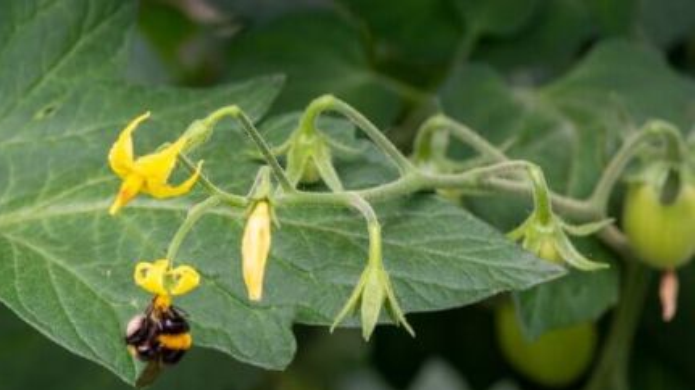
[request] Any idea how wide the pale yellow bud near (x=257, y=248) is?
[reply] 0.5 centimetres
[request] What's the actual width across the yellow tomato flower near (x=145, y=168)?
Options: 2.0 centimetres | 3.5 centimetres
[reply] 2.0 centimetres
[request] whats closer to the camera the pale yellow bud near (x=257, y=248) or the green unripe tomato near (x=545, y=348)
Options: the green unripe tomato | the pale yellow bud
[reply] the pale yellow bud
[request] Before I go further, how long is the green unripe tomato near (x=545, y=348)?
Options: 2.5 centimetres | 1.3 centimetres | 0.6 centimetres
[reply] 2.5 centimetres
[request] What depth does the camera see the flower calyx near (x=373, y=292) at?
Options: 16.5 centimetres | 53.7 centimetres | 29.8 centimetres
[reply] 53.7 centimetres
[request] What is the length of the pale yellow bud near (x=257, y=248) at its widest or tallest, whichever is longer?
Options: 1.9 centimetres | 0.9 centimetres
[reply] 1.9 centimetres
